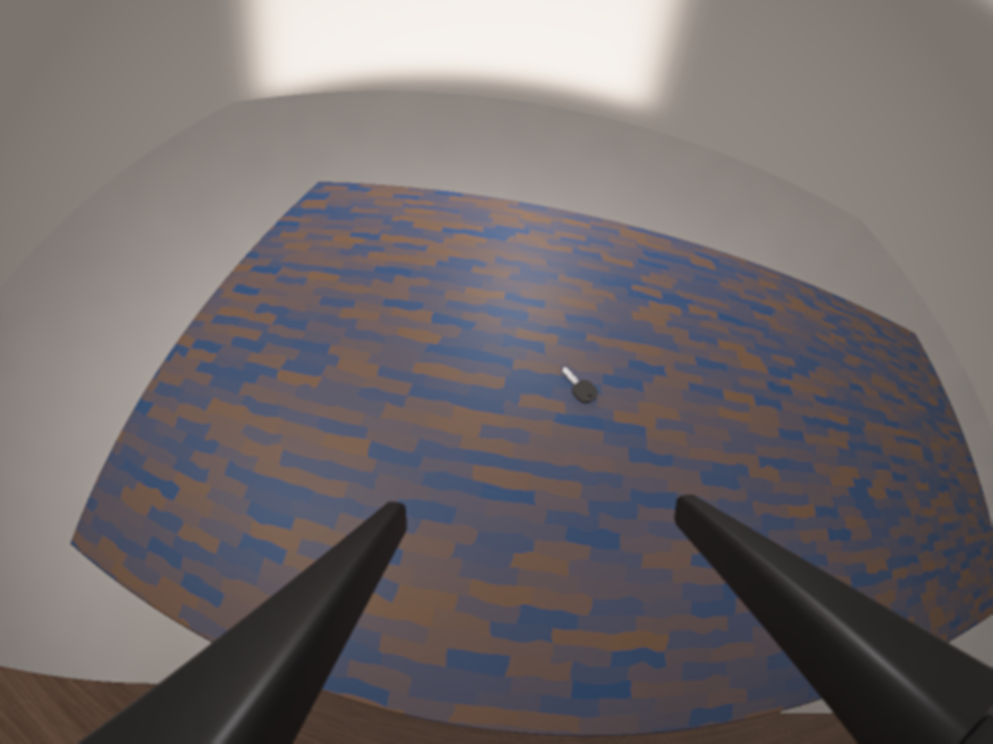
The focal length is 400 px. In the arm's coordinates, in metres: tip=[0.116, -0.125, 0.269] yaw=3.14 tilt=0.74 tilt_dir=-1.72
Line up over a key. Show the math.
Key: pixel (582, 388)
Going straight down, the gripper lands at: (487, 595)
Gap right in the image ~ 0.096 m
Gap up in the image ~ 0.205 m
Image right, in the arm's axes = (cos(yaw), sin(yaw)) = (cos(3.14), sin(3.14)) = (-1.000, 0.002)
Image up, in the arm's axes = (-sin(yaw), cos(yaw)) = (-0.002, -1.000)
Move = gap right * image right + gap up * image up = 0.096 * (-1.000, 0.002) + 0.205 * (-0.002, -1.000) = (-0.096, -0.205) m
Goal = tip + move = (0.116, -0.125) + (-0.096, -0.205) = (0.020, -0.330) m
Length of the move = sqrt((-0.096)**2 + (-0.205)**2) = 0.226 m
Lined up before moving (within 0.02 m)? 0.226 >= 0.02, so no
